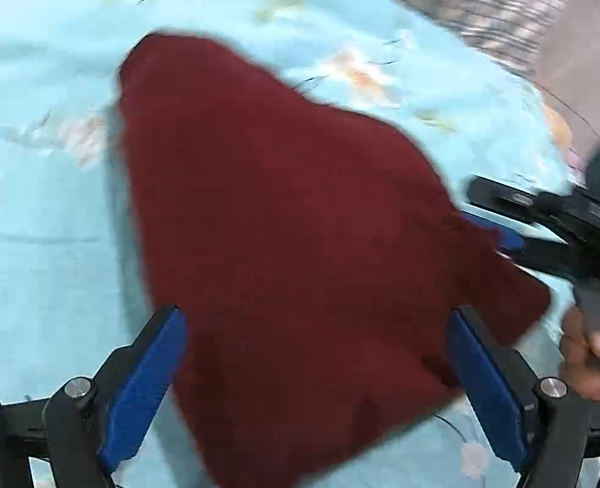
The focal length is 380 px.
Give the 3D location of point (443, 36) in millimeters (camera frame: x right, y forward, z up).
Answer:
(216, 486, 311)

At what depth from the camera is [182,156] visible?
200mm

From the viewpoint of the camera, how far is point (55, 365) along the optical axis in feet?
0.488

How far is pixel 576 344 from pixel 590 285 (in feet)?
0.127

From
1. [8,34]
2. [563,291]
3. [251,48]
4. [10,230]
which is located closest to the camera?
[10,230]

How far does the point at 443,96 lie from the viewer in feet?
1.372

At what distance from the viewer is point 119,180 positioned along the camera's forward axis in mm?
209

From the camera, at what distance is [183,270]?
0.183 meters

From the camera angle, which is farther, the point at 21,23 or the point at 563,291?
the point at 563,291

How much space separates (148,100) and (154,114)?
0.57 inches

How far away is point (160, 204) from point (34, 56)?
6.10 inches

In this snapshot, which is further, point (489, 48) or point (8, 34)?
point (489, 48)

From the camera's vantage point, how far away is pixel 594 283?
186 mm

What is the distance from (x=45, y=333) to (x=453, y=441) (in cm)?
23.7

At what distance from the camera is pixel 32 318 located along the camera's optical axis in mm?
152

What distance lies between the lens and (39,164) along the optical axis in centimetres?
18.2

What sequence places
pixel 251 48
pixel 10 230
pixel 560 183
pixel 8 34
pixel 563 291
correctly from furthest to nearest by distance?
pixel 560 183
pixel 563 291
pixel 251 48
pixel 8 34
pixel 10 230

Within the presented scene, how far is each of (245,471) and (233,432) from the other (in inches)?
0.81

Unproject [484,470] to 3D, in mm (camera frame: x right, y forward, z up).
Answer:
(119, 200, -154)

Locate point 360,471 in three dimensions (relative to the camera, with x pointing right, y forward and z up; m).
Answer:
(0.032, 0.184, -0.128)

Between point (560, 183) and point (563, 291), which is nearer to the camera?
point (563, 291)

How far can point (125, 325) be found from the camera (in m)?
0.175

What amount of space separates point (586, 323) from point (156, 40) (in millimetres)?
340
